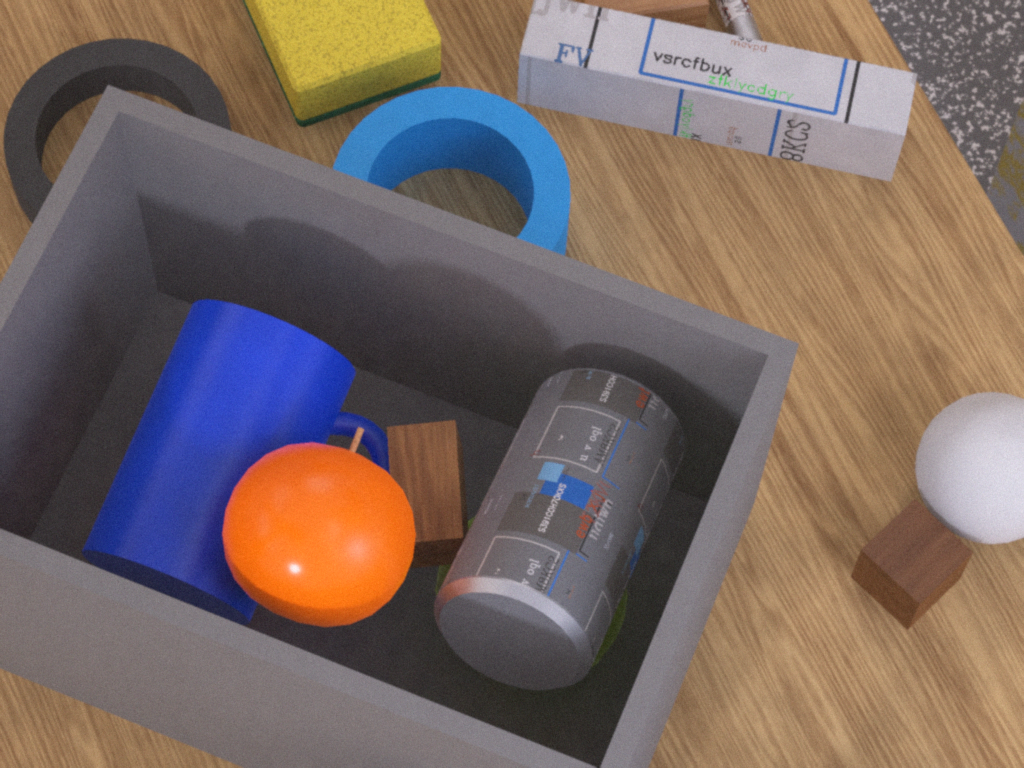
1. How wide is the cube at 911,564 from the gripper's point of view?
~45 millimetres
2. For the can, is its width over 100 millimetres? Write 1 for yes and 0 for no.
0
3. What distance is the block at 431,487 from the camera at?
~1103 millimetres
